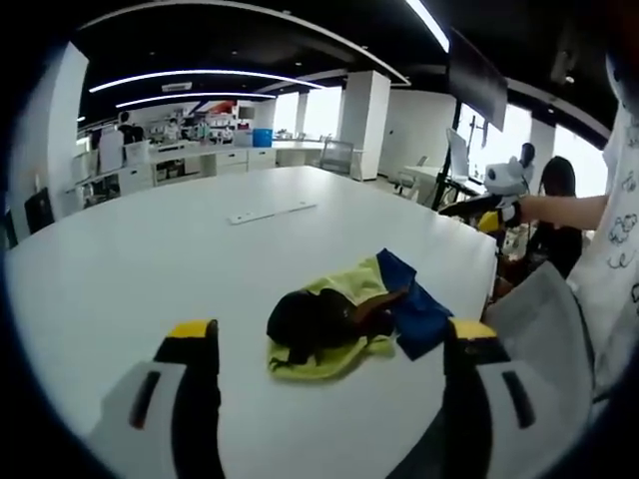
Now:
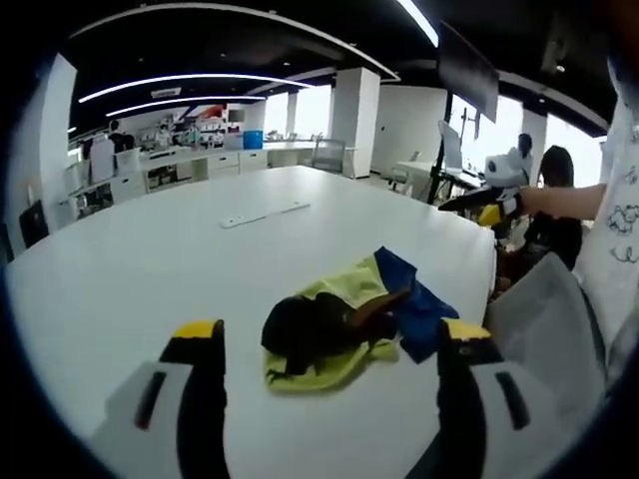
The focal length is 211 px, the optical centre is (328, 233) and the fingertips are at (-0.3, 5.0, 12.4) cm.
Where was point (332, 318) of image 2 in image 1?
[335, 313]
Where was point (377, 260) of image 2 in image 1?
[379, 261]
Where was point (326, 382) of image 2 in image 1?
[327, 372]
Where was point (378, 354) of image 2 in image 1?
[375, 349]
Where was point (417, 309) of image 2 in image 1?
[415, 309]
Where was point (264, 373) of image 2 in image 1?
[267, 361]
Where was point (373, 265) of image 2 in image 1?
[375, 266]
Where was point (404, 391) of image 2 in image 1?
[399, 385]
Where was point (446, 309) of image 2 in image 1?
[443, 311]
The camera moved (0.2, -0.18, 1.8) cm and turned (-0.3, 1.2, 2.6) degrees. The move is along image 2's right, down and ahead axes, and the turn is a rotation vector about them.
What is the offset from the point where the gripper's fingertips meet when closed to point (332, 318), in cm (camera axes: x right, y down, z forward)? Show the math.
Match in image 1: (335, 313)
Lens distortion: small
Without the rotation = (335, 313) rotated by (0.3, -1.2, -2.6) degrees = (334, 311)
Disparity in y = 311 − 318 = -7 px, too small to triangulate
Estimated depth ≈ 21.9 cm
Right of the camera ≈ 0.5 cm
Down from the camera ≈ 9.4 cm
Offset = (right, down, depth) − fingertips = (0.5, 9.4, 21.9) − (-0.3, 5.0, 12.4) = (0.8, 4.4, 9.5) cm
Is that point where the fingertips would close? no
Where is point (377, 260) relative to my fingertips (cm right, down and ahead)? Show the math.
Match in image 1: (379, 261)
Lens distortion: small
Without the rotation = (379, 261) rotated by (0.3, -1.2, -2.6) degrees = (375, 258)
Disparity in x = 375 − 377 = -2 px, too small to triangulate
Estimated depth ≈ 36.6 cm
Right of the camera ≈ 8.8 cm
Down from the camera ≈ 4.9 cm
Offset = (right, down, depth) − fingertips = (8.8, 4.9, 36.6) − (-0.3, 5.0, 12.4) = (9.1, -0.1, 24.2) cm
Is that point where the fingertips would close? no
